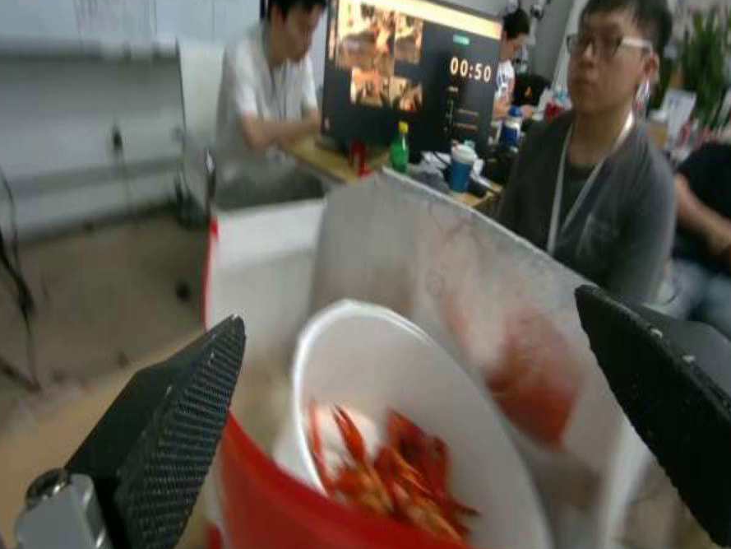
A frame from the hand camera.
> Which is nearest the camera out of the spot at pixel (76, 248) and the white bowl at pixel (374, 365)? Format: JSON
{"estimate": "white bowl at pixel (374, 365)"}
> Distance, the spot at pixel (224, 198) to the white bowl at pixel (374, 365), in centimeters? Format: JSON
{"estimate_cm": 151.4}
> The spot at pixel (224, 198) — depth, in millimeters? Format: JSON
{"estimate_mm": 1749}
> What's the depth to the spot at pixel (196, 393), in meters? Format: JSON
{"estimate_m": 0.090}
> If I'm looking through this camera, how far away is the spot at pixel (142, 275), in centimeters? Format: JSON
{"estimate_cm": 207.9}
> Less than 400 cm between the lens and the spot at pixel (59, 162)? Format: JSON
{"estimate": true}
